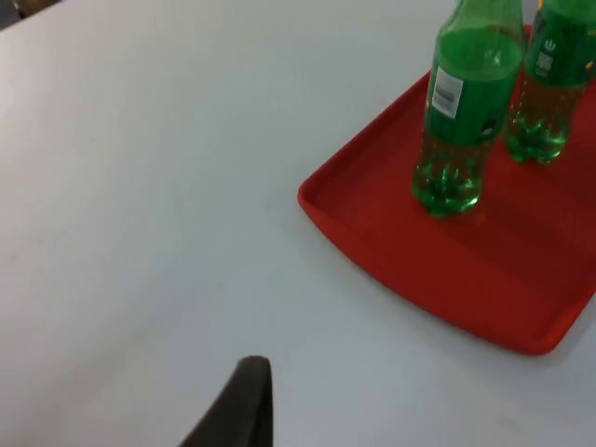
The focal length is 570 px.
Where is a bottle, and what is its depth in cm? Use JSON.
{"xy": [480, 42], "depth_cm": 38.1}
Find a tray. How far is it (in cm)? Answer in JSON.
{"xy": [504, 270], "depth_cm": 47.8}
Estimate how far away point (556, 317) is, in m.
0.449
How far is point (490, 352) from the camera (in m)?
0.439
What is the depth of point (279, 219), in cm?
53.2
